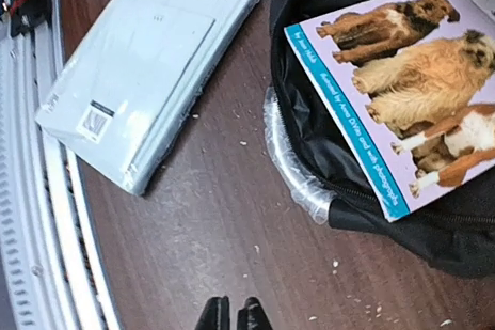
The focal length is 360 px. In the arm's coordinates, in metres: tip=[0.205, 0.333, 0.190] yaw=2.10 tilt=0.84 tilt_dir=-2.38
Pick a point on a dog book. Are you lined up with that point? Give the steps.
Dog book: pixel (436, 75)
Spot straight below the gripper: (294, 278)
Offset right in the picture ≈ 0.111 m
Offset up in the picture ≈ 0.118 m
Picture right, in the arm's axes = (cos(yaw), sin(yaw)) = (cos(2.10), sin(2.10)) = (-0.505, 0.863)
Picture up, in the arm's axes = (-sin(yaw), cos(yaw)) = (-0.863, -0.505)
Move = offset right × picture right + offset up × picture up = 0.111 × (-0.505, 0.863) + 0.118 × (-0.863, -0.505) = (-0.158, 0.036) m
Goal = tip + move = (0.205, 0.333) + (-0.158, 0.036) = (0.047, 0.369) m
Distance to move = √((-0.158)² + 0.036²) = 0.162 m
Lined up (within 0.02 m)? 0.162 ≥ 0.02, so no
